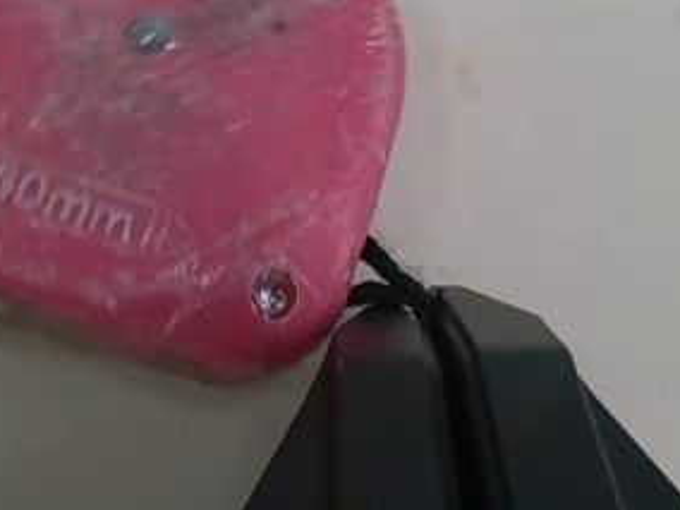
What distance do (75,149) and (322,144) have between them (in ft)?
0.07

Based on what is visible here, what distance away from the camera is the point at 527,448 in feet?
0.22

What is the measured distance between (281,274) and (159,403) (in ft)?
0.06

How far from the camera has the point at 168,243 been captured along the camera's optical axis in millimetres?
84

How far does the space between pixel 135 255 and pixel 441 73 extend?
4.7cm

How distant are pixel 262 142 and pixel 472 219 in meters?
0.03

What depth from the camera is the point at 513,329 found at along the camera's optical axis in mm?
82

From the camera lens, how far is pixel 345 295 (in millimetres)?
91

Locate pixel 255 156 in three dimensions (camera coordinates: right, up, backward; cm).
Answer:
(-0.8, 0.9, -8.8)

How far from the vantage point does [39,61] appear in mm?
87

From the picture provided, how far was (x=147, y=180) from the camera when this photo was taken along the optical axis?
0.280 feet

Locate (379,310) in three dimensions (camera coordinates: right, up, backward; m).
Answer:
(0.004, -0.005, -0.092)

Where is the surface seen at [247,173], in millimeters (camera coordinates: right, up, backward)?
(-9, 8, -88)

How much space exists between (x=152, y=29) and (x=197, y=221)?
0.02 meters

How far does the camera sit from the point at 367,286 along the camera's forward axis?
0.10 meters

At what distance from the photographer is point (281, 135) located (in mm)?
89

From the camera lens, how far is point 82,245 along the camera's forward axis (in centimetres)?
8.2

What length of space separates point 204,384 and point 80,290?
0.02 meters
